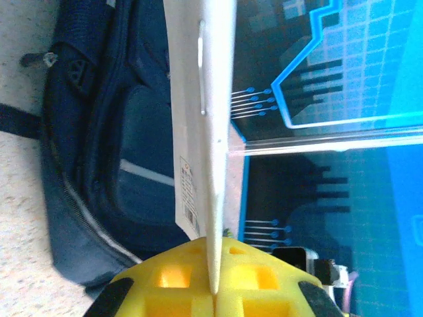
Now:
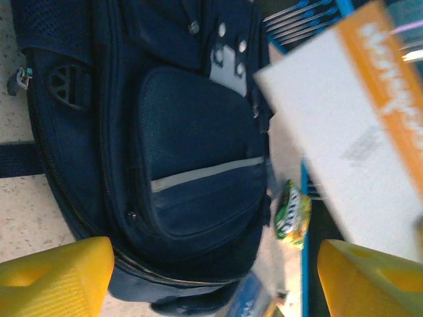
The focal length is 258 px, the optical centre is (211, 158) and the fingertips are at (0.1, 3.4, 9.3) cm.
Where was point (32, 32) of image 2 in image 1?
[69, 33]
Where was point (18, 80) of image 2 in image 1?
[46, 59]
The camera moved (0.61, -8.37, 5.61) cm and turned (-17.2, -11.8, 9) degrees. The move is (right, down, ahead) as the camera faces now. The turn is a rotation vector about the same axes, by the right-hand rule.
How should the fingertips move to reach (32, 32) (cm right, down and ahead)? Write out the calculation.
Same point in image 1: (69, 33)
Lens distortion: small
Corrected for the turn = (69, 33) rotated by (17.2, 11.8, -9) degrees = (87, -37)
Disparity in y = -37 - 32 = -69 px
Pixels from centre = -37 - 158 = -195 px
Depth = (focal length * move down - pixels from centre * move ahead) / disparity = (258 * (-8.37) - (-195) * 5.61) / (-69) = (-2159.46 - (-1093.95)) / (-69) = -1065.51 / (-69) = 15.4 cm
Right of the camera = (x - centre x) * depth / focal length = (32 - 211) * 15.4 / 258 = -10.7 cm
Down from the camera = (y - centre y) * depth / focal length = (32 - 158) * 15.4 / 258 = -7.5 cm
From the fingertips = (right, down, depth) - fingertips = (-10.7, -7.5, 15.4) - (0.1, 3.4, 9.3) = (-10.8, -10.9, 6.1) cm
Would closing now pinch that exact spot? no
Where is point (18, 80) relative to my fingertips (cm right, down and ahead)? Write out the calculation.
Same point in image 1: (46, 59)
Lens distortion: small
Corrected for the turn = (46, 59) rotated by (17.2, 11.8, -9) degrees = (75, 1)
Disparity in y = 1 - 80 = -79 px
Pixels from centre = 1 - 158 = -157 px
Depth = (focal length * move down - pixels from centre * move ahead) / disparity = (258 * (-8.37) - (-157) * 5.61) / (-79) = (-2159.46 - (-880.77)) / (-79) = -1278.69 / (-79) = 16.2 cm
Right of the camera: about -12.3 cm
Down from the camera: about -5.0 cm
From the fingertips = (right, down, depth) - fingertips = (-12.3, -5.0, 16.2) - (0.1, 3.4, 9.3) = (-12.4, -8.4, 6.9) cm
Would closing now pinch that exact spot? no
